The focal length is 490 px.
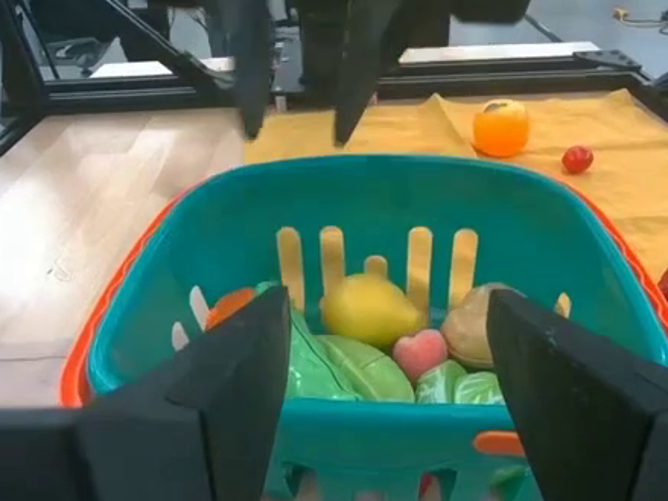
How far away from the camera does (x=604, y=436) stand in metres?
0.068

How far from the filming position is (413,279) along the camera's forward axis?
0.302 m

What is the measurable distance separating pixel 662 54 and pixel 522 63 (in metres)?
2.933

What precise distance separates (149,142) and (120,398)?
0.502m

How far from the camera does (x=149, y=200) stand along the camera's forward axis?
43.5cm

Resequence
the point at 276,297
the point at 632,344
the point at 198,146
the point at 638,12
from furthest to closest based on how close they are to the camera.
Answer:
the point at 638,12 > the point at 198,146 > the point at 632,344 > the point at 276,297

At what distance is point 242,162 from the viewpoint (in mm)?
479

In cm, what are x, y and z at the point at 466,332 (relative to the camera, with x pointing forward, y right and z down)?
(25.9, 6.9, 4.3)

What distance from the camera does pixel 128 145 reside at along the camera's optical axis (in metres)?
0.518

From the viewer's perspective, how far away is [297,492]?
22.1cm

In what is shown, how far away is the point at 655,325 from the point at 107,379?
0.199 meters

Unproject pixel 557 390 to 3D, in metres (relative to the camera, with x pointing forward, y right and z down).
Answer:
(0.079, 0.036, 0.022)

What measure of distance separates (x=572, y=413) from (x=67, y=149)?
553 mm

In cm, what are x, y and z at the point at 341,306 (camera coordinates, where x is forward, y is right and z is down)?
(27.5, 0.4, 3.1)

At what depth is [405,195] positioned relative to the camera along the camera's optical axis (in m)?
0.277

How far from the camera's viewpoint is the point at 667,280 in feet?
1.023

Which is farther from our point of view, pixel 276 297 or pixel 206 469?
pixel 276 297

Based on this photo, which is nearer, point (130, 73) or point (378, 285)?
point (378, 285)

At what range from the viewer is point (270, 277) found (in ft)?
0.998

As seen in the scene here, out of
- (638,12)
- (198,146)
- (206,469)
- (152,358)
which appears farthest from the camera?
(638,12)

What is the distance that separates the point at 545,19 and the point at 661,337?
370.5 centimetres

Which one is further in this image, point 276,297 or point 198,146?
point 198,146

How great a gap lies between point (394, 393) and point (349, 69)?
142mm
